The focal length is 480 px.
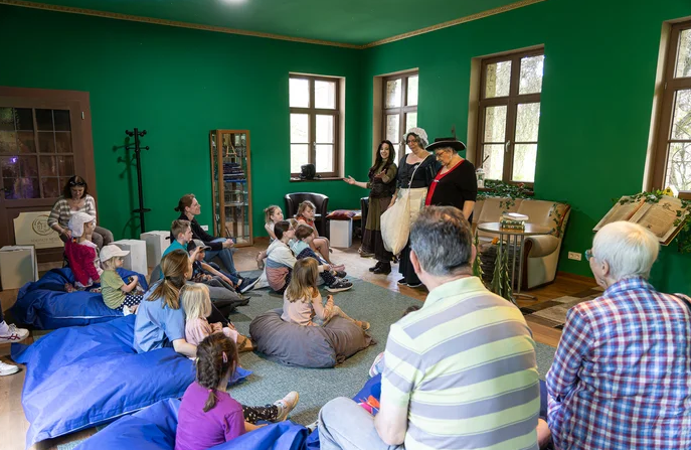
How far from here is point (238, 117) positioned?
7.14 meters

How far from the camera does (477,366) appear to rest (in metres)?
1.21

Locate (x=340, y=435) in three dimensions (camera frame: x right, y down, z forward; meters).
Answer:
(-0.02, 0.68, 1.57)

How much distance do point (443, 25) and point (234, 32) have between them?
2963 millimetres

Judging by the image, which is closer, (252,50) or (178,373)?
(178,373)

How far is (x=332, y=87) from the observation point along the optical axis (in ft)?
26.9

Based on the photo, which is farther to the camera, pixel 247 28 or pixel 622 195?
pixel 247 28

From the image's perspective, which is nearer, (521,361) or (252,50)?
(521,361)

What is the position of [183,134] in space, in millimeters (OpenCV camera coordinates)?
(-2279, -1275, 6734)

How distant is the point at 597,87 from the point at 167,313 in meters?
4.73

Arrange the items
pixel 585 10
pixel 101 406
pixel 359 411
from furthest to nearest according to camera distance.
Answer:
pixel 585 10 → pixel 101 406 → pixel 359 411

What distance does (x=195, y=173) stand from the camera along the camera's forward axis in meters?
6.87

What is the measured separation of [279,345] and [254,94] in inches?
197

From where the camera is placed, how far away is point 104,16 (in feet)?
19.6

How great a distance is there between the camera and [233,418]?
74.0 inches

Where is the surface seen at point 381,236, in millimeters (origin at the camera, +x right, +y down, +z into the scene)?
(391, 119, 5182)

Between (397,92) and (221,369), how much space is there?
6.64 metres

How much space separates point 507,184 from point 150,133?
15.6ft

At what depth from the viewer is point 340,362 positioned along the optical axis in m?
3.20

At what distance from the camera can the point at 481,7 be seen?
578cm

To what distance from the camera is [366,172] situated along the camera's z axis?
27.5 feet

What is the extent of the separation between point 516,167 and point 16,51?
615cm

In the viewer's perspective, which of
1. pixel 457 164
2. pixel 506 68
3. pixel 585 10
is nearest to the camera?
pixel 457 164
